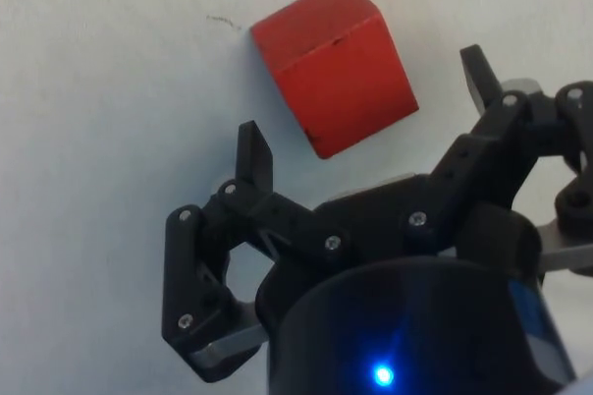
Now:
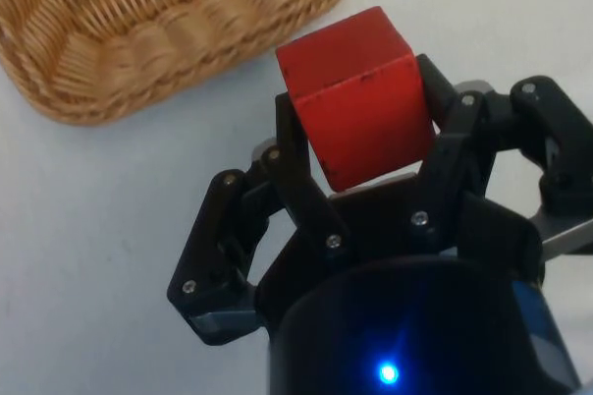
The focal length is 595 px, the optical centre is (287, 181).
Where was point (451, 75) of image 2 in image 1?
out of view
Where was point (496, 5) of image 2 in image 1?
out of view
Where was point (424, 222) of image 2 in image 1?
moved
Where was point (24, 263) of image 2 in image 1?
out of view
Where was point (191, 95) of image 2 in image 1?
out of view
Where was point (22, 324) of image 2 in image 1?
out of view
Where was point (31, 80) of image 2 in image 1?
out of view
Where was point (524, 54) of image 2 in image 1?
out of view
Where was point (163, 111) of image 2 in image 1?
out of view
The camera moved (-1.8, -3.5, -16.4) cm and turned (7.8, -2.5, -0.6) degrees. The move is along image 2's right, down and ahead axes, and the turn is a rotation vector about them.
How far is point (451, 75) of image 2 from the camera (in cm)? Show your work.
In image 1: out of view, so can't triangulate
Depth by eye ≈ 41.6 cm
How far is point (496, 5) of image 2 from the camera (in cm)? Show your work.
In image 1: out of view, so can't triangulate
Depth by eye ≈ 39.8 cm
